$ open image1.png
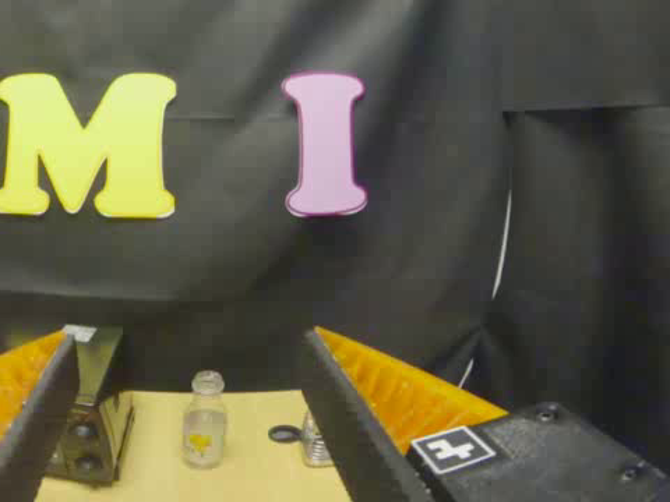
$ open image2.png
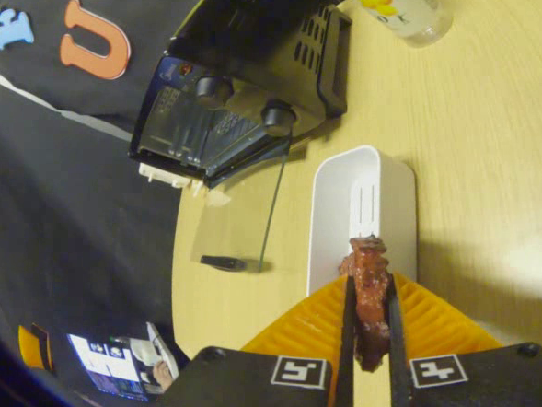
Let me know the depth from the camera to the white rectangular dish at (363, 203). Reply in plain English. The white rectangular dish at (363, 203) sits 22.6 cm from the camera.
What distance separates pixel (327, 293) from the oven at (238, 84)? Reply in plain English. Between pixel (327, 293) and the oven at (238, 84), the distance is 20.1 cm.
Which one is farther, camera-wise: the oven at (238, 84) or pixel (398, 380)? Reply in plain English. For the oven at (238, 84) versus pixel (398, 380), the deeper object is the oven at (238, 84).
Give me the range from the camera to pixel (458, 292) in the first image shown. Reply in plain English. The depth of pixel (458, 292) in the first image shown is 97.7 cm.
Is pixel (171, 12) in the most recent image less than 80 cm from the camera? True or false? True.
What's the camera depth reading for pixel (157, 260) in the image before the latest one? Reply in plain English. From where the picture was taken, pixel (157, 260) in the image before the latest one is about 76.9 cm away.
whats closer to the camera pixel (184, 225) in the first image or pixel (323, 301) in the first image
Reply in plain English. Of pixel (184, 225) in the first image and pixel (323, 301) in the first image, the one in front from the camera's view is pixel (184, 225) in the first image.
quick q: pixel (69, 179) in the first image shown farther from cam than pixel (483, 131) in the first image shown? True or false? False.
